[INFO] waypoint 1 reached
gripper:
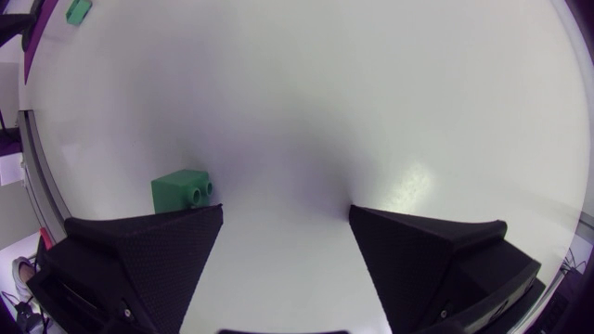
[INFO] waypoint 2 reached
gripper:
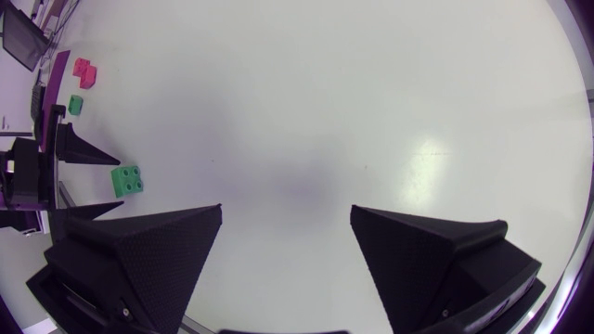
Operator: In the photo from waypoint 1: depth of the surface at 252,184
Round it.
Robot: 5in
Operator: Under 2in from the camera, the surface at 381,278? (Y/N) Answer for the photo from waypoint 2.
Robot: N
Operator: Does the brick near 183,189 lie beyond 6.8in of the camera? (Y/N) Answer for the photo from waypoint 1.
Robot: N
